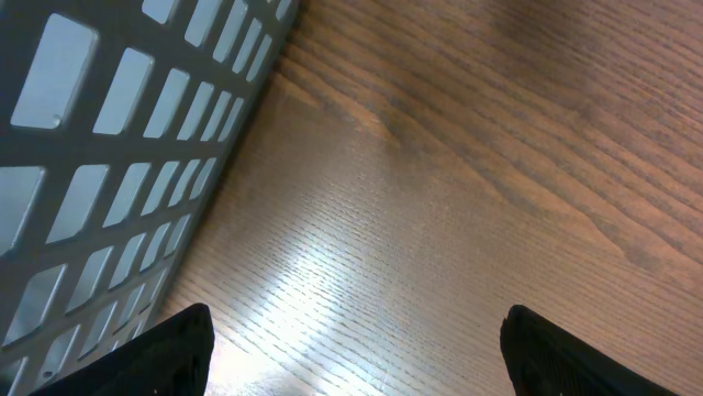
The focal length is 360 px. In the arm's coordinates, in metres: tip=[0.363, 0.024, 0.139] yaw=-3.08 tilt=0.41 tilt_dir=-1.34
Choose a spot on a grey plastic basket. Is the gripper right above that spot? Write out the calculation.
Grey plastic basket: at (81, 161)
Spot straight below the gripper: (368, 236)
Error right in the picture ~ -0.077 m
Error up in the picture ~ 0.043 m
Picture right, in the arm's axes = (cos(yaw), sin(yaw)) = (cos(-3.08), sin(-3.08)) = (-0.998, -0.062)
Picture up, in the arm's axes = (-sin(yaw), cos(yaw)) = (0.062, -0.998)
Move = error right * picture right + error up * picture up = -0.077 * (-0.998, -0.062) + 0.043 * (0.062, -0.998) = (0.080, -0.038) m
Target = tip + move = (0.363, 0.024) + (0.080, -0.038) = (0.443, -0.014) m
Distance to move = sqrt(0.080**2 + (-0.038)**2) = 0.089 m
Lined up (within 0.02 m)? 0.089 >= 0.02, so no
